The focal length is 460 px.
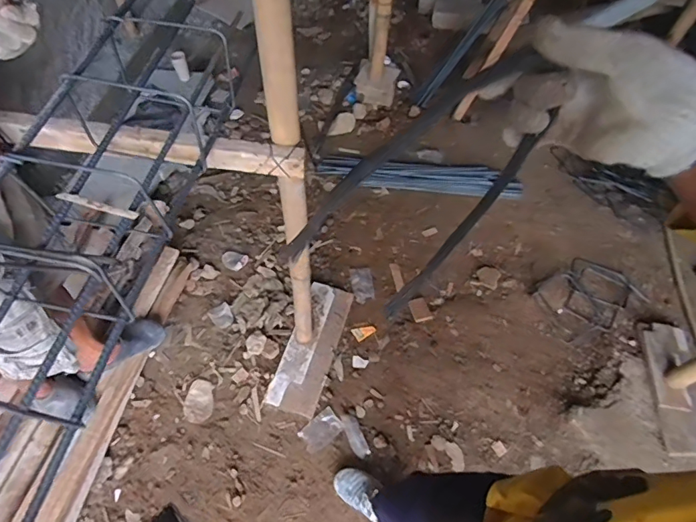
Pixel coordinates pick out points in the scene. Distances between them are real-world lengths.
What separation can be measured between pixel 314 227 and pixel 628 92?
6.034 ft

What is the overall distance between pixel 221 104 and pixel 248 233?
1.019 m

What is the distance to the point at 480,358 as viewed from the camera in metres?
1.765

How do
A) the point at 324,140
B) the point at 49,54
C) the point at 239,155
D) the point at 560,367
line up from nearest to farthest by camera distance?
the point at 239,155 < the point at 560,367 < the point at 49,54 < the point at 324,140

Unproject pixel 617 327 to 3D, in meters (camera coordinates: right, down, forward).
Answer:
(1.064, 0.263, 1.806)

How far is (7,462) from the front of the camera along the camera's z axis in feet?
4.680

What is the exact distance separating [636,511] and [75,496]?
1.633m

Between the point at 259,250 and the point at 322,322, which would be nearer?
the point at 322,322

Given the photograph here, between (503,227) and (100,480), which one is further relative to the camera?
(503,227)

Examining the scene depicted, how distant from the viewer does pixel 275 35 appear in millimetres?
739

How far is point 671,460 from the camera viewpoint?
1.516 metres

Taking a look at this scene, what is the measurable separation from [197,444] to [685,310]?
1955 mm

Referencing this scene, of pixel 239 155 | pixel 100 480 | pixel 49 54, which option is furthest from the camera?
pixel 49 54

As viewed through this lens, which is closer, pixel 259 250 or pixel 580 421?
pixel 580 421

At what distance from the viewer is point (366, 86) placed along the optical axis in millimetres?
2704

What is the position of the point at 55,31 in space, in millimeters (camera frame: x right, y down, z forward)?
(-1358, -1066, 2120)

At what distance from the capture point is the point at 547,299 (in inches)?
74.53

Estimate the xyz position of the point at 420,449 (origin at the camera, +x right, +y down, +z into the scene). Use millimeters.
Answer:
(252, 654, 1587)

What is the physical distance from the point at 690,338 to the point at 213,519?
1.835 m

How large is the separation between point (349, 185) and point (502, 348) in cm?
106.4

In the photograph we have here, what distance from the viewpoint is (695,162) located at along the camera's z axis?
1.064 ft

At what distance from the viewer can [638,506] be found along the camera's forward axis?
31.5 cm

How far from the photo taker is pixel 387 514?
3.280ft
